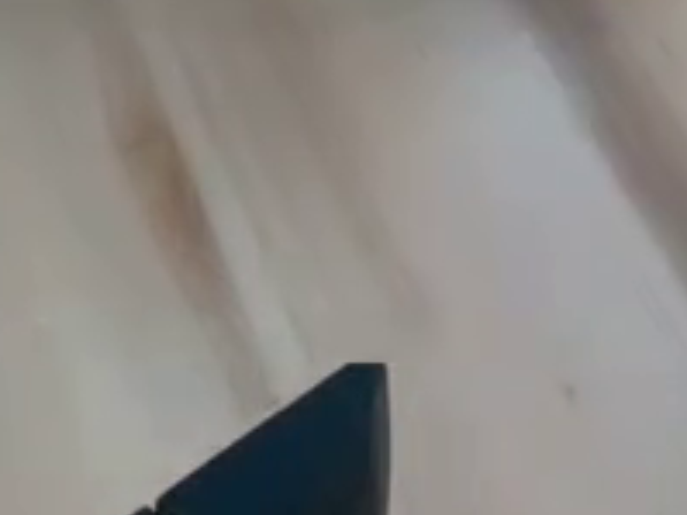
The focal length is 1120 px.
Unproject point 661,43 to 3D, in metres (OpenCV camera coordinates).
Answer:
(0.071, -0.048, 0.240)

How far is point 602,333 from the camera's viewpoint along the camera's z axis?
0.740ft

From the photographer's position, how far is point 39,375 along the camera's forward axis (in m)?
0.279

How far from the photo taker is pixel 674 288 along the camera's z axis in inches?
8.76

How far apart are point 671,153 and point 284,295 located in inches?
3.63

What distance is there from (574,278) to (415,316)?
3.6 cm

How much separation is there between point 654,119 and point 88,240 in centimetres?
14.1

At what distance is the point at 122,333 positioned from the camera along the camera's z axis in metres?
0.273

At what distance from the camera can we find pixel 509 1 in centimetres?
26.0

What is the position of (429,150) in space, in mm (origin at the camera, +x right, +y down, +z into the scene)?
(20, -25, 256)

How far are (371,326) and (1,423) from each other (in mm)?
95

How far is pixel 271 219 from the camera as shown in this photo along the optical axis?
0.267 m

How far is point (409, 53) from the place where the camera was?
0.266 metres

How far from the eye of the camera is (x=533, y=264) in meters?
0.237

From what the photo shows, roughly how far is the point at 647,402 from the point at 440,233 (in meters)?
0.060

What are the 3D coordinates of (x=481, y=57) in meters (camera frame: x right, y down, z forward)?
(0.033, -0.047, 0.258)

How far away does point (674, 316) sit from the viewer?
0.221 metres

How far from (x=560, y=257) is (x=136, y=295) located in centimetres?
10.4
